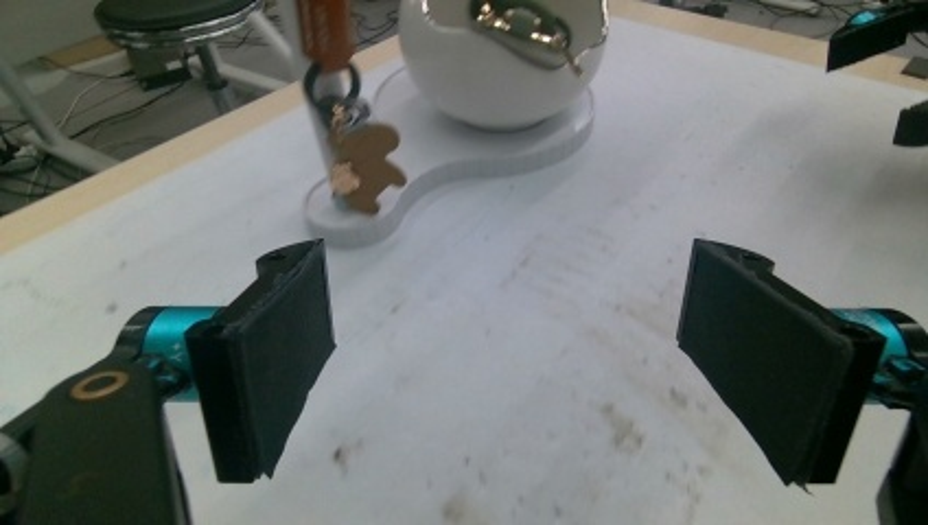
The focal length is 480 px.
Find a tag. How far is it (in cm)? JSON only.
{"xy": [327, 38], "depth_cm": 19.9}
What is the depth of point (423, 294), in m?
0.25
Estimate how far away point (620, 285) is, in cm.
25.0
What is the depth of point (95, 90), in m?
1.76
